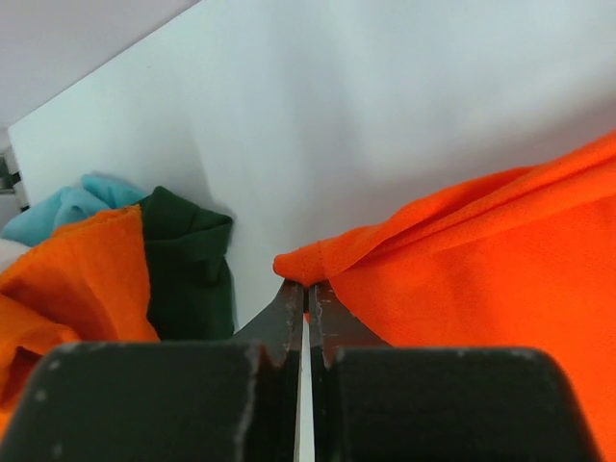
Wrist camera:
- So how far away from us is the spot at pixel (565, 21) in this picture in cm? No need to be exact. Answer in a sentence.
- Measured from the camera, the spot at pixel (565, 21) is 13 cm away.
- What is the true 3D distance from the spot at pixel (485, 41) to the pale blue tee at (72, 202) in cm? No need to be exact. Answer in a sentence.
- As the crow flies, the spot at pixel (485, 41) to the pale blue tee at (72, 202) is 22 cm.
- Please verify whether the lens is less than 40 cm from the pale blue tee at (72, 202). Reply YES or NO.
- YES
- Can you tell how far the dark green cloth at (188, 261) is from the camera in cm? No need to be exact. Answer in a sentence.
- The dark green cloth at (188, 261) sits 19 cm from the camera.
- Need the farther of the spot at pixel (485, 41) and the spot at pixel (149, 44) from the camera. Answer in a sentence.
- Out of the spot at pixel (485, 41) and the spot at pixel (149, 44), the one further from the camera is the spot at pixel (149, 44).
